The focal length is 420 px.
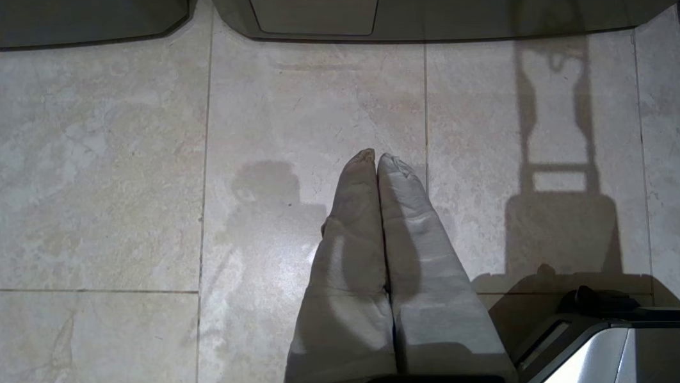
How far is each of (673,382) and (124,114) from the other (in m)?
0.739

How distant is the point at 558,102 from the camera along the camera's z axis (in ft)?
2.134

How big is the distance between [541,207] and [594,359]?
303mm

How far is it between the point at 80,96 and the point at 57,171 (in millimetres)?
120

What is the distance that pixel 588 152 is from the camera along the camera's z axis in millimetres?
642

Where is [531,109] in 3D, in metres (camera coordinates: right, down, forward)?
(0.293, -0.126, 0.649)

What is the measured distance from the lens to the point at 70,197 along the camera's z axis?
63.1cm

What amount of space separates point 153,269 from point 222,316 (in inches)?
4.88

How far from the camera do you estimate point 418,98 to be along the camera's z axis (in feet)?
2.137

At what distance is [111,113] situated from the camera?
642 millimetres

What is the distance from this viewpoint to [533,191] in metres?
0.636

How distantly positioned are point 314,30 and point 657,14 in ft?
1.630

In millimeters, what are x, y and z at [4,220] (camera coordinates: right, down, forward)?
(-508, 43, 631)

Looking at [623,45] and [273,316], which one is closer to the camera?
[273,316]

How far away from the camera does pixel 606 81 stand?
65.4cm

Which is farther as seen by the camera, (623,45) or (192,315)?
(623,45)

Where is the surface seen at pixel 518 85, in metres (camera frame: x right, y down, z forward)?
(0.274, -0.164, 0.653)

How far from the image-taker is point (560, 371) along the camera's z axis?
1.214 feet

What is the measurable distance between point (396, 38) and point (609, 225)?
0.423 metres

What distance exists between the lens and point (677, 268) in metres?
0.623
